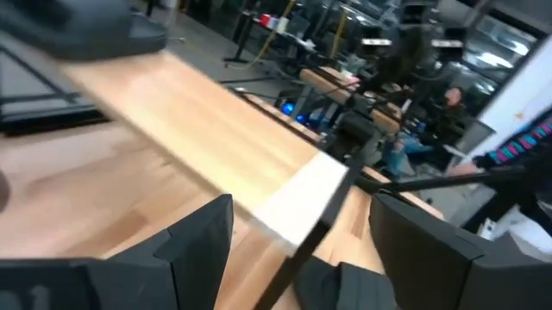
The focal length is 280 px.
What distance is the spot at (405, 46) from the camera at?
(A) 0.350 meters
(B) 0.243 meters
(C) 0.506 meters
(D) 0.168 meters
C
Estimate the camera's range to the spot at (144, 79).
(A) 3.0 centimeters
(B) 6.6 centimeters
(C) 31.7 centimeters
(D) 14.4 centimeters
C
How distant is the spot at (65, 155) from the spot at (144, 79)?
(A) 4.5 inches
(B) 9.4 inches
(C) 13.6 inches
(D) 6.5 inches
D
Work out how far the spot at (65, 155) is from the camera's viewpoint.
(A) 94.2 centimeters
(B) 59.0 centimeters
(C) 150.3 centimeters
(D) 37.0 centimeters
D
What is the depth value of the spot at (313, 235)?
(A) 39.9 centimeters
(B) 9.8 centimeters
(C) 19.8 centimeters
C
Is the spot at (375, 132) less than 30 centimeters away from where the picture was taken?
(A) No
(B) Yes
A
